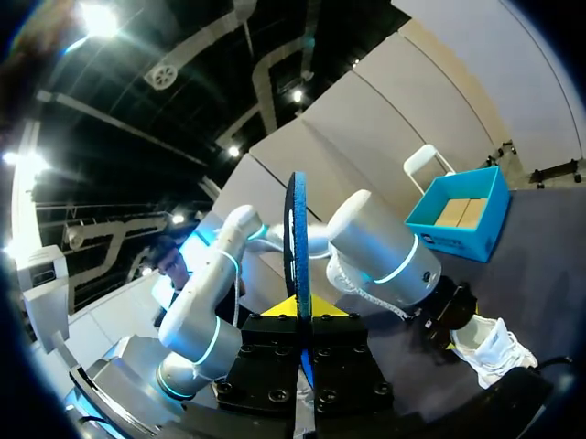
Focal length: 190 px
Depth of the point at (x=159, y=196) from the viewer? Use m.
4.449
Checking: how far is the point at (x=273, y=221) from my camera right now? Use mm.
1785
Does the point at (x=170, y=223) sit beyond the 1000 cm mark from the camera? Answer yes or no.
no
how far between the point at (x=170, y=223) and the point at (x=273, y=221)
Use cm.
555.3
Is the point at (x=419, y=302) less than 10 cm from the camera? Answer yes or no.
no
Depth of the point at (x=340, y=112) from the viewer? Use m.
1.730
